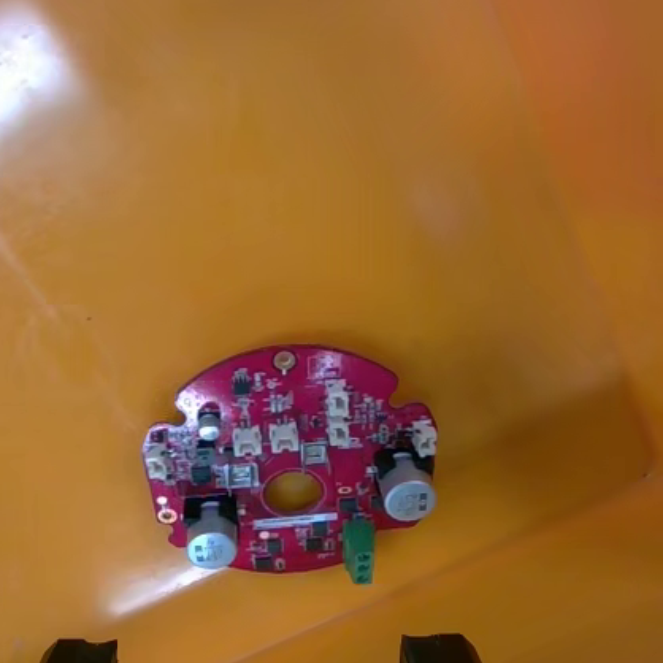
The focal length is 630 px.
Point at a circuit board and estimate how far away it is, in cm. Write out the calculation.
Location: (235, 429)
Opposite edges: (149, 483), (435, 432)
Span in the image = √((435 - 149)² + (483 - 432)²) = 291 px
True span ≈ 9.0 cm
Depth = focal length · true span / span in the image = 630 · 9.0 / 291 = 19.5 cm
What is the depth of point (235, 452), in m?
0.185
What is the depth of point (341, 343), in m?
0.193
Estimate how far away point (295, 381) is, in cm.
18.1
